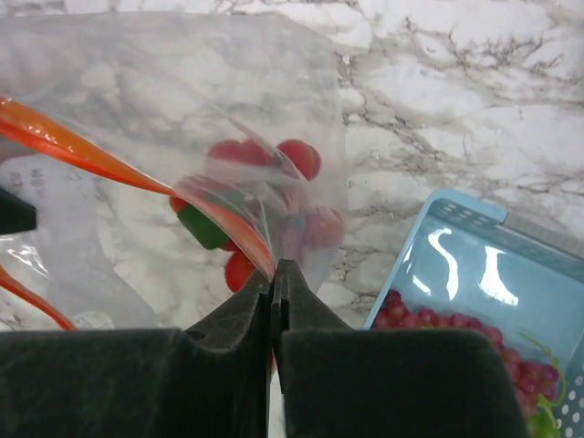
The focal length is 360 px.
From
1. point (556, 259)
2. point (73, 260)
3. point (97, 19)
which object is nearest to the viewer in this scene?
point (556, 259)

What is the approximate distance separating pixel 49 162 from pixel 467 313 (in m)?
0.53

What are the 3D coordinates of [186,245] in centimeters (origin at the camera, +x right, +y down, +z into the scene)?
(-13.3, 3.0, 44.5)

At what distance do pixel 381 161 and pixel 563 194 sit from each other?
0.621 ft

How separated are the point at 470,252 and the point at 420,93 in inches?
7.32

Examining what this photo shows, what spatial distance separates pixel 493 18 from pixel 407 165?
19.2 cm

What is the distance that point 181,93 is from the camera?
433 mm

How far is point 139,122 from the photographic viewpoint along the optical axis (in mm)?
424

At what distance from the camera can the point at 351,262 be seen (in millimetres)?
405

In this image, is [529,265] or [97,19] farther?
[97,19]

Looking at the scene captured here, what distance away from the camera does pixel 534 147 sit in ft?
1.24

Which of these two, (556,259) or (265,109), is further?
(265,109)

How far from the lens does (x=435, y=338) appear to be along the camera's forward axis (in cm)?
3.4

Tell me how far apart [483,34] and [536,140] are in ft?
0.44

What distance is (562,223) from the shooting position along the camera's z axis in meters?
0.37

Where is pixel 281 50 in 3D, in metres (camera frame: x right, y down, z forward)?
(-0.015, -0.211, 0.443)

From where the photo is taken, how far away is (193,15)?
469 millimetres

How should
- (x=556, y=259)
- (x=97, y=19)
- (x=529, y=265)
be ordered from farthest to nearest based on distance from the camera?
(x=97, y=19) → (x=529, y=265) → (x=556, y=259)

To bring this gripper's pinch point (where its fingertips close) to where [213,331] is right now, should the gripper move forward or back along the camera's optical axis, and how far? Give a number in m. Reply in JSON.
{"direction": "back", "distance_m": 0.073}

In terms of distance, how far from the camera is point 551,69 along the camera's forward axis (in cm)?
38.3

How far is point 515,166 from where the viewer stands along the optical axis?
38.1cm

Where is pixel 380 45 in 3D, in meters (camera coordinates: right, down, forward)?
(0.103, -0.207, 0.421)

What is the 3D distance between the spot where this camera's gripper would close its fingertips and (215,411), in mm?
104

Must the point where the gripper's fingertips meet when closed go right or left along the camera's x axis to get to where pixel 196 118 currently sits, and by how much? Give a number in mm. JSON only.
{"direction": "left", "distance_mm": 108}

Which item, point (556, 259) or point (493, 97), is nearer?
point (556, 259)

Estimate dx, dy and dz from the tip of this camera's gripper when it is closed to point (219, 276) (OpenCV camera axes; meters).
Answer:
(-0.083, 0.050, 0.284)

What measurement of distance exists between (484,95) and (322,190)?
20.8cm
